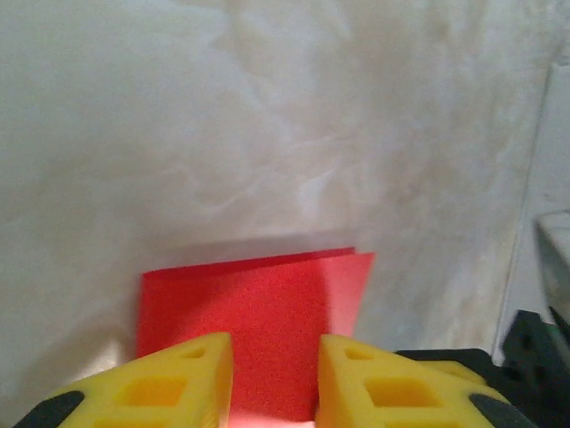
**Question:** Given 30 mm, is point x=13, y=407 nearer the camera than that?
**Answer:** no

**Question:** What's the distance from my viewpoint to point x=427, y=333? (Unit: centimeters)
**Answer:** 22.8 cm

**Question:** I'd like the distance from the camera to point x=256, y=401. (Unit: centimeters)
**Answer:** 13.6 cm

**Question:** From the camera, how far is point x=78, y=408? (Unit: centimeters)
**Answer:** 6.0 cm

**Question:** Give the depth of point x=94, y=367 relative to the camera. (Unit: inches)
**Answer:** 3.7 in

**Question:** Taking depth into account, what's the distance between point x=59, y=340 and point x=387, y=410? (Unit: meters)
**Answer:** 0.073 m

